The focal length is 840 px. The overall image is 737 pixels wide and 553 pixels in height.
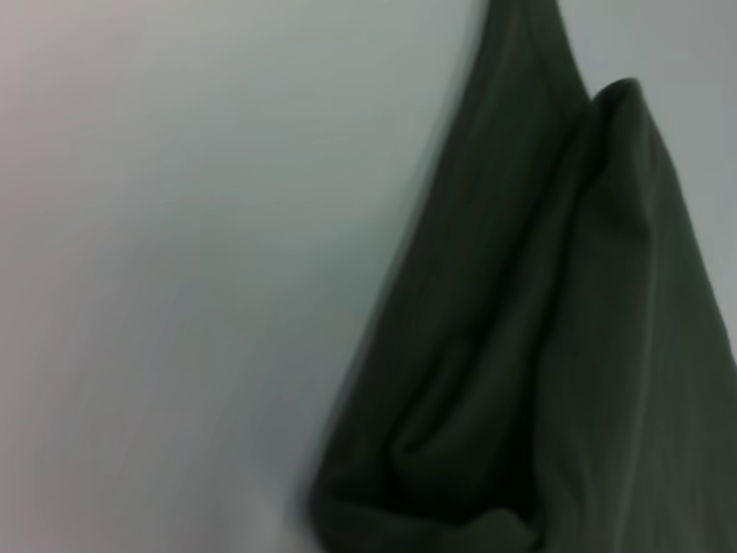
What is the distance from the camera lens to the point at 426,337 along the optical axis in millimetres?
197

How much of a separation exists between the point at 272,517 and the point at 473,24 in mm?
154

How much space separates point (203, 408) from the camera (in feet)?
0.486

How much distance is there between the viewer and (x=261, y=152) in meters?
0.166

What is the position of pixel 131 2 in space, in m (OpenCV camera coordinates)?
(-0.040, -0.046, 0.142)

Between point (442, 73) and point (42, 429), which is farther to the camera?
point (442, 73)

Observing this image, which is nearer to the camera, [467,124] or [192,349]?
[192,349]

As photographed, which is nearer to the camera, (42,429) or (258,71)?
(42,429)

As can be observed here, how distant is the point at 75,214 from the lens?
13.0 cm

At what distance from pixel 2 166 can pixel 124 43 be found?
0.106 feet

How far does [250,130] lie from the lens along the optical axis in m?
0.164

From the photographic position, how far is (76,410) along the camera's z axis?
128 millimetres

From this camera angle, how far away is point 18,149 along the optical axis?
0.124m

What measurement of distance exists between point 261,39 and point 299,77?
0.013 m

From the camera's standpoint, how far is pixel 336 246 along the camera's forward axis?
18.3 centimetres

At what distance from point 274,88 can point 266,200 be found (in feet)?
0.078

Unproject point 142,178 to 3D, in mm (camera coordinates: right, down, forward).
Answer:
(-38, -17, 142)

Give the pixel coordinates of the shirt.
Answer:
(569, 384)
